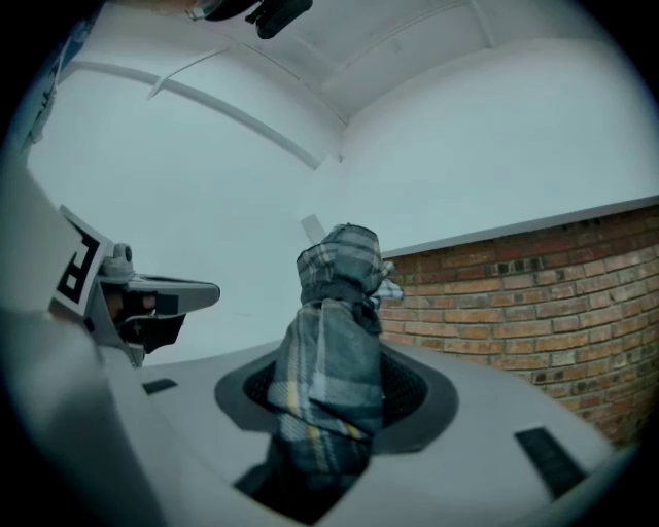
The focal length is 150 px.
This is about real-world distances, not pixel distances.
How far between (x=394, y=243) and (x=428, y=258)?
190 millimetres

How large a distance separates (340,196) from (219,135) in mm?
828

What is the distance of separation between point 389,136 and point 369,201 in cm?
55.1

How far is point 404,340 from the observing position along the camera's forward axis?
634 millimetres

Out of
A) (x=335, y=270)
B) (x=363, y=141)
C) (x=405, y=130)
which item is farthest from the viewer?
(x=363, y=141)

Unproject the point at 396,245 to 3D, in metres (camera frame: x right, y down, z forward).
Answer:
(0.267, -0.069, 0.647)

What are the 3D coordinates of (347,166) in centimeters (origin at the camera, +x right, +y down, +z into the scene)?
(9.5, -75.9, 112.1)

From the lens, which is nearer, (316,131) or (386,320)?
(386,320)

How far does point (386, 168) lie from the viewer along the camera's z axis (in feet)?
2.66

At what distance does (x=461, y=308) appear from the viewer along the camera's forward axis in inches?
19.87

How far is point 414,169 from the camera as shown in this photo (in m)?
0.67

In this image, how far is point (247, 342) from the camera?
602 mm

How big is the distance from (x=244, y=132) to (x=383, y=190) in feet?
3.03

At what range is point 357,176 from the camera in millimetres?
983

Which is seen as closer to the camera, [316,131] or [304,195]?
[304,195]

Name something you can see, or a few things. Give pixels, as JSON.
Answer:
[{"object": "umbrella", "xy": [335, 351]}]

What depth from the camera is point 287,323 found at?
0.76 meters

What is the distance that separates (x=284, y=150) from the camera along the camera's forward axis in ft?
2.98
